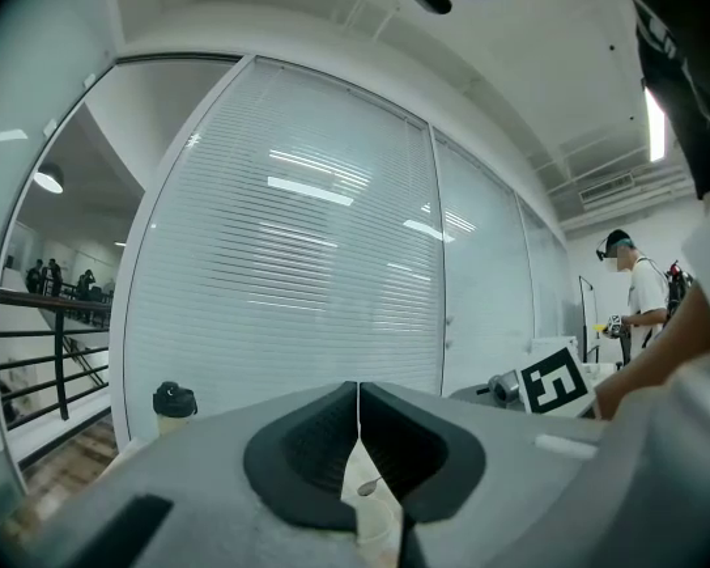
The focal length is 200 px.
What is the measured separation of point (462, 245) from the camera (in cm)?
93.3

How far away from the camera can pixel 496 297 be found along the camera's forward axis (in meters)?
1.00

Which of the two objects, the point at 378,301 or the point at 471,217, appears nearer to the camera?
the point at 378,301

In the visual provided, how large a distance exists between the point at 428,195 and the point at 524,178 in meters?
2.08

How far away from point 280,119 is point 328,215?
488mm

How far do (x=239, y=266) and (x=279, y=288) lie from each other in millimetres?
133

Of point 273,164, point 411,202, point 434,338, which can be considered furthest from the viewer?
point 411,202

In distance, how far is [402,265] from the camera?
2.483 ft

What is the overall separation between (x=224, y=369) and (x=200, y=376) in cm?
7.1

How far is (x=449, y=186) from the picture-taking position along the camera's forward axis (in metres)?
1.00

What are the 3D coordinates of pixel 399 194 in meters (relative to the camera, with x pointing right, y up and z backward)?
(0.197, 0.400, -0.825)

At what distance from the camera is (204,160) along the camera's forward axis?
512 mm

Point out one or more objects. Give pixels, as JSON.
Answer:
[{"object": "pale cup", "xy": [377, 521]}]

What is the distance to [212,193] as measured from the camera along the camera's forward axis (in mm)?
518

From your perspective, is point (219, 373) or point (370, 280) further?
point (370, 280)

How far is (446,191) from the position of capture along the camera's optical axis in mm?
972

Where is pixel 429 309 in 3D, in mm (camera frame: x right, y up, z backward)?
(306, -104, -776)

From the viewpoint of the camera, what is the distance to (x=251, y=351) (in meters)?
0.50
